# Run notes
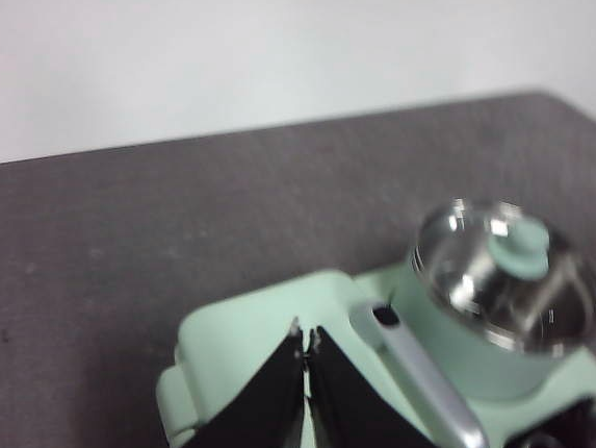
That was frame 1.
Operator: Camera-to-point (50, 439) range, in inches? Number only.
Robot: 15.1
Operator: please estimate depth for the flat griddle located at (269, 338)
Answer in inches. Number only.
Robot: 14.8
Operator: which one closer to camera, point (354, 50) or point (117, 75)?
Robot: point (117, 75)
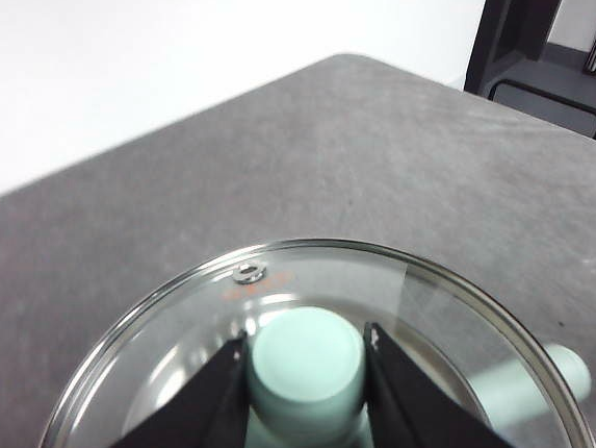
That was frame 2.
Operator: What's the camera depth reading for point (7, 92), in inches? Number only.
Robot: 19.2
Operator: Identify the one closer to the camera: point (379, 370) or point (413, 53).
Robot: point (379, 370)
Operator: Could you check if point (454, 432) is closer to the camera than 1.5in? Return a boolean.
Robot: false
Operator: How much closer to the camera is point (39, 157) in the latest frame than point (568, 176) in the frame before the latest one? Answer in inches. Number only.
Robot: 9.0
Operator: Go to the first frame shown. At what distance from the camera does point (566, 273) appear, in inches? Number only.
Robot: 16.7
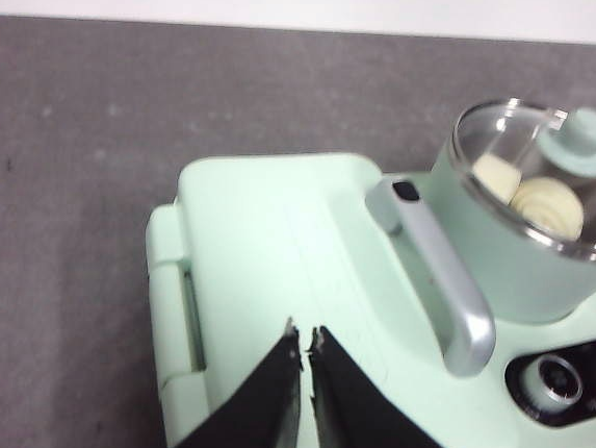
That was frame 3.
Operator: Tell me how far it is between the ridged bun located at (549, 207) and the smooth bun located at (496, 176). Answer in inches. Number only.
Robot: 1.7
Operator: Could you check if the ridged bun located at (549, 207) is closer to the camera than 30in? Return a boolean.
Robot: true
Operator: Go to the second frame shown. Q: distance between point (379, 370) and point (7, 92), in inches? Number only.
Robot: 20.7
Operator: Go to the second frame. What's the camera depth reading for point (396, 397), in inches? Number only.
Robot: 3.3
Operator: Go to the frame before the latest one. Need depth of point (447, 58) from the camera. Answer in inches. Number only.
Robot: 49.3
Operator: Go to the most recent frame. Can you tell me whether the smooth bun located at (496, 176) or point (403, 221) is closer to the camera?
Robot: point (403, 221)
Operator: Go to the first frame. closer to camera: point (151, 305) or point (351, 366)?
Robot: point (351, 366)
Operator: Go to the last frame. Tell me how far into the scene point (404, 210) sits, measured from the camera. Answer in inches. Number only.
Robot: 12.1
